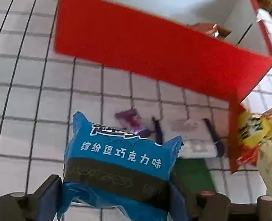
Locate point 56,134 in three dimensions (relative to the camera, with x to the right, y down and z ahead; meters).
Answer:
(-0.086, 0.026, 0.297)

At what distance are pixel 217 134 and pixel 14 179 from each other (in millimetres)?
234

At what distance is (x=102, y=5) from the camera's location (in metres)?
0.28

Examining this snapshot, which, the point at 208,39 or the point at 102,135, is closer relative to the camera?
the point at 102,135

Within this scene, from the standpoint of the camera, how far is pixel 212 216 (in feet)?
0.27

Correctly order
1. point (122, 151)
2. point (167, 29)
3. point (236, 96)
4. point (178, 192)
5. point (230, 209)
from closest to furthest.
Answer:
point (230, 209) → point (178, 192) → point (122, 151) → point (167, 29) → point (236, 96)

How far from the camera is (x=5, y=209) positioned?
0.08 metres

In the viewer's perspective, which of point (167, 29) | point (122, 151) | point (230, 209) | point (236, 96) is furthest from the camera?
point (236, 96)

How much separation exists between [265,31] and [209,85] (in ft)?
0.38

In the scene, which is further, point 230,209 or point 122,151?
point 122,151

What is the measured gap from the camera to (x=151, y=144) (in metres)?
0.14

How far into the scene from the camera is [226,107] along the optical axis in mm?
394

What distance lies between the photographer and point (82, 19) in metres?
0.30

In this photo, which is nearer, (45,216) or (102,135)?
(45,216)

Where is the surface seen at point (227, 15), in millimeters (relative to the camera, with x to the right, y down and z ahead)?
(177, -181, 497)

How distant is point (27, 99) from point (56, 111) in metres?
0.04

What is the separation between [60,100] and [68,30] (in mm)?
86

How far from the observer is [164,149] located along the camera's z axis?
0.459 ft

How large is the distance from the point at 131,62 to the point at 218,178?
0.18m

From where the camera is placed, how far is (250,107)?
0.41 meters

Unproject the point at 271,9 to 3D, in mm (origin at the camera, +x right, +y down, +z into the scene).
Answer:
(1273, -929, 2276)

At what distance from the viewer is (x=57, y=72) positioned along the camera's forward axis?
0.34 meters

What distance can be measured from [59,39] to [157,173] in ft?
0.85
